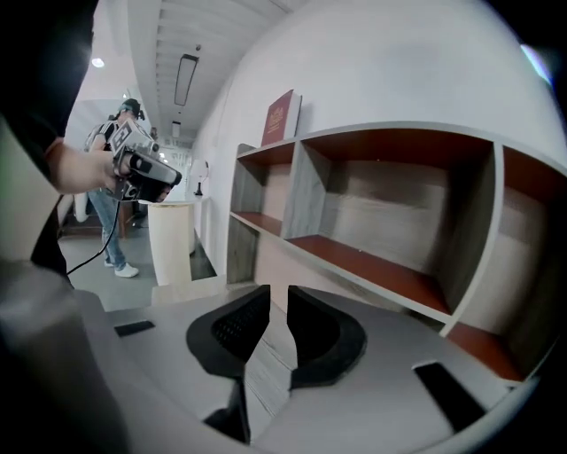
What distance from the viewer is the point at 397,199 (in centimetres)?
22.0

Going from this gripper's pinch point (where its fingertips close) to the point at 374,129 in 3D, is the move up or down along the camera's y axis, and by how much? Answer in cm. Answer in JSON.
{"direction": "up", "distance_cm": 18.1}

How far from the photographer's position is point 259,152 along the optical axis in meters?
0.348

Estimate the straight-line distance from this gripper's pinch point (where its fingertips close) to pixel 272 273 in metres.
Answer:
0.442

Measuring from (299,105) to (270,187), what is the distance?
1.018ft

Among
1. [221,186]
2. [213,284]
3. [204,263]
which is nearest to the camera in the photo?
[213,284]

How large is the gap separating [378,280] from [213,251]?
4.341 ft

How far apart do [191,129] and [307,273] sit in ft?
15.974

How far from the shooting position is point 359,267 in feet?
0.649

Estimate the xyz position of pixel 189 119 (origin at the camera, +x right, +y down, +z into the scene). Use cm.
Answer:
(-237.5, -268.1, 251.1)

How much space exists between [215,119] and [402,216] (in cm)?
209.6

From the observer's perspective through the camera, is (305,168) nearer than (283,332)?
Yes

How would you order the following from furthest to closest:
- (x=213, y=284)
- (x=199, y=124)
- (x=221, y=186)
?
(x=199, y=124)
(x=221, y=186)
(x=213, y=284)

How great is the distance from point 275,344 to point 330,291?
0.800 ft

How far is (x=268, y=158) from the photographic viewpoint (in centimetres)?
40.6

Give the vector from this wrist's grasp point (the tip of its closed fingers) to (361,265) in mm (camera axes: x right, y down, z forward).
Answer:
(146, 20, 98)

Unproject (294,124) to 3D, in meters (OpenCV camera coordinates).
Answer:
(0.041, -0.306, 0.359)

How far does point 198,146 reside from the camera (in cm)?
229.6

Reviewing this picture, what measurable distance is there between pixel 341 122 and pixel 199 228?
1.995m

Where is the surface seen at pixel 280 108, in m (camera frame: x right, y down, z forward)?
(-0.003, -0.381, 0.364)

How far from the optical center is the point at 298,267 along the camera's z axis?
418 millimetres

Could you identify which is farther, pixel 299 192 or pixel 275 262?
pixel 275 262

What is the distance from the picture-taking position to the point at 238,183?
1.625 ft

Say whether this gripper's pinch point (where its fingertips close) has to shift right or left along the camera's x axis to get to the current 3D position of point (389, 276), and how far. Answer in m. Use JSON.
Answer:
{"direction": "right", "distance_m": 0.183}

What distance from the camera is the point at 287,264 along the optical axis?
45.4 cm

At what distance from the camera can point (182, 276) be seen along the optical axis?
90.5 cm

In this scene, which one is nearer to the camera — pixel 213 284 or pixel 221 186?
pixel 213 284
